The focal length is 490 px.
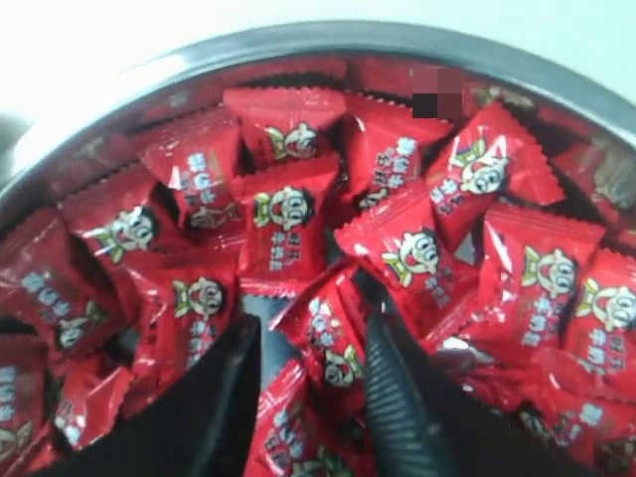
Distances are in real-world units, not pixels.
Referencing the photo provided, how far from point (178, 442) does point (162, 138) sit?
3.46 inches

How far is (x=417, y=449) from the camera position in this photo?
7.1cm

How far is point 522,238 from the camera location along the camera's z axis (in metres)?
0.13

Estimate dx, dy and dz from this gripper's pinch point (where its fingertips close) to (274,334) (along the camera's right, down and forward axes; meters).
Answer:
(-0.011, 0.001, 0.018)

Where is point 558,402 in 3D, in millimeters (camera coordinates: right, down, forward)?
(57, 44, 116)

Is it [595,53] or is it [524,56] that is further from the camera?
[595,53]

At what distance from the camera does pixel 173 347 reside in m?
0.13

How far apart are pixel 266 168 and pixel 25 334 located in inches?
3.15

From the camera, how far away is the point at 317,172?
13.2 cm

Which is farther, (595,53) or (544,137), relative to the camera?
(595,53)

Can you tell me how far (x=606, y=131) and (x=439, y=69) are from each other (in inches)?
1.56

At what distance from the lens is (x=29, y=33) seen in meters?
0.16

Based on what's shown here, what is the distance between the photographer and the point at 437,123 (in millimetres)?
130

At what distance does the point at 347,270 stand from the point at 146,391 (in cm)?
6.2

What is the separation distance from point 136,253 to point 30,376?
0.04 meters

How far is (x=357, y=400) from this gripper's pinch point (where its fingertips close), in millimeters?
22

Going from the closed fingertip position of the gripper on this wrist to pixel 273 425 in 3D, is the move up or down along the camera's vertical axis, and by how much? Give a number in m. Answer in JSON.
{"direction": "down", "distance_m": 0.021}

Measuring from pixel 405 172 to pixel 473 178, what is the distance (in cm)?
1.8

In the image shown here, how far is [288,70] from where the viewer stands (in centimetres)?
12.2

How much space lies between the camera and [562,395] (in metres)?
0.12

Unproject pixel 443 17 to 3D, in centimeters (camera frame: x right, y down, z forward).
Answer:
(4.0, -6.3, 15.5)

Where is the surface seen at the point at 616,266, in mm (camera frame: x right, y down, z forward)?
(74, 12, 123)

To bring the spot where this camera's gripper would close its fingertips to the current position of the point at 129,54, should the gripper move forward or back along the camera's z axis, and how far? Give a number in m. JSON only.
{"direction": "forward", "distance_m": 0.041}

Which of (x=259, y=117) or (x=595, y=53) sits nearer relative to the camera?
(x=259, y=117)

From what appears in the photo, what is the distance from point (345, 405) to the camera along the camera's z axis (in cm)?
13.0
